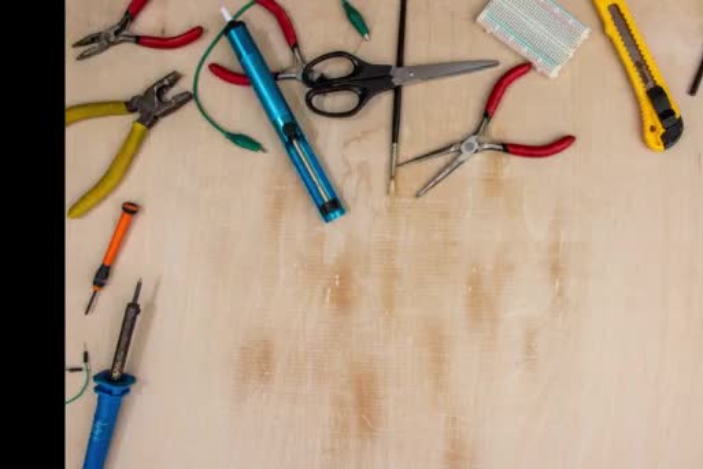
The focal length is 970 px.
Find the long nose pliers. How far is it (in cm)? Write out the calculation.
Pixel: (481, 146)
Opposite edges: (417, 194), (573, 136)
Size in pixels = sqrt((573 - 417)^2 + (194 - 136)^2) = 166 px
True size: about 13.9 cm
Depth = focal length * true size / size in pixels = 970 * 13.9 / 166 = 81.2 cm
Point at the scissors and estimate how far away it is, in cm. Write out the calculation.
Pixel: (372, 80)
Opposite edges: (307, 87), (498, 63)
Size in pixels = sqrt((498 - 307)^2 + (87 - 63)^2) = 193 px
True size: about 16.1 cm
Depth = focal length * true size / size in pixels = 970 * 16.1 / 193 = 80.9 cm
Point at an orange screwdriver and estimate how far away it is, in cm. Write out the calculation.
Pixel: (113, 250)
Opposite edges: (85, 314), (132, 202)
Size in pixels = sqrt((132 - 85)^2 + (314 - 202)^2) = 121 px
True size: about 10.3 cm
Depth = focal length * true size / size in pixels = 970 * 10.3 / 121 = 82.6 cm
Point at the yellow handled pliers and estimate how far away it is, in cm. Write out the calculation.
Pixel: (130, 146)
Opposite edges: (69, 217), (173, 71)
Size in pixels = sqrt((173 - 69)^2 + (217 - 71)^2) = 179 px
True size: about 15.2 cm
Depth = focal length * true size / size in pixels = 970 * 15.2 / 179 = 82.4 cm
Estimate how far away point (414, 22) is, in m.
0.84
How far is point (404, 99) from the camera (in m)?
0.83
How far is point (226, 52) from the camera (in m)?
0.84
